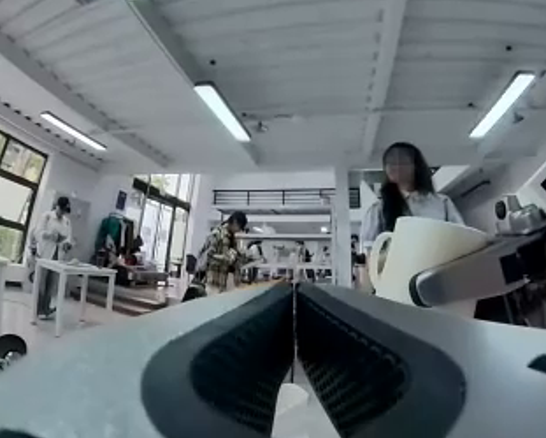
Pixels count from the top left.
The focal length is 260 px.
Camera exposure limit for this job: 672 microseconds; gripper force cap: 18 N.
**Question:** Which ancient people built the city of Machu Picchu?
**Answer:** The Inca

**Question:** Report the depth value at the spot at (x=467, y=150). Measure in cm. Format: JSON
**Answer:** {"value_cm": 378}

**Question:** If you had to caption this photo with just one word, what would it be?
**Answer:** Workshop

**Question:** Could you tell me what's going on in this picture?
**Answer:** A gripper's dark, ridged fingers point into a bright, white workshop-like room where several people stand around tables, with a cream mug near another gripper-like arm on the right.

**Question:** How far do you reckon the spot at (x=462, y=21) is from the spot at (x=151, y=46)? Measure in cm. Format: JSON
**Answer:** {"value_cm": 293}

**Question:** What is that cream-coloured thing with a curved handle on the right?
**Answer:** It's a mug.

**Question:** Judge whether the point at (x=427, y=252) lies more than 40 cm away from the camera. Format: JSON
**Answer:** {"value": false}

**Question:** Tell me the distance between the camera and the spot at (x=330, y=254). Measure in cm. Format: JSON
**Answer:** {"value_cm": 399}

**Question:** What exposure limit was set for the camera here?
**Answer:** 672 microseconds

